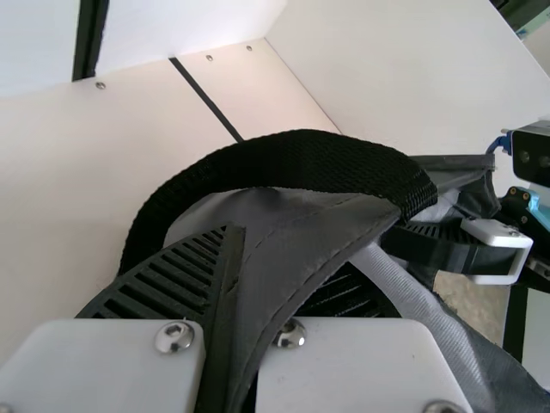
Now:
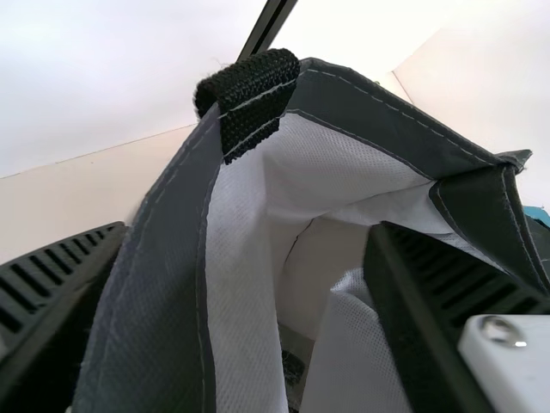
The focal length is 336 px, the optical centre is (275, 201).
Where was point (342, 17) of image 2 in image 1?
out of view
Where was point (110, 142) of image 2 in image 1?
out of view
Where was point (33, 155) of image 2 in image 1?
out of view
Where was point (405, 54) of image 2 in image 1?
[268, 21]
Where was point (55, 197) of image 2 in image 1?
out of view
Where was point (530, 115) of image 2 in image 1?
[370, 61]
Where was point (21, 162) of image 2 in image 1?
out of view
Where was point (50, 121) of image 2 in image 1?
out of view
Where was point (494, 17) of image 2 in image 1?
out of view
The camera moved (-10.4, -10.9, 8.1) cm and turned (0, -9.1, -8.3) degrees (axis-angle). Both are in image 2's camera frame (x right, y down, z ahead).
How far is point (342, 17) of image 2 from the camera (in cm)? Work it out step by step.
Same point in image 1: out of view, so can't triangulate
Estimated depth ≈ 42.7 cm
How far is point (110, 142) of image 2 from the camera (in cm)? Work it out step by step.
Same point in image 1: out of view, so can't triangulate
Estimated depth ≈ 39.3 cm
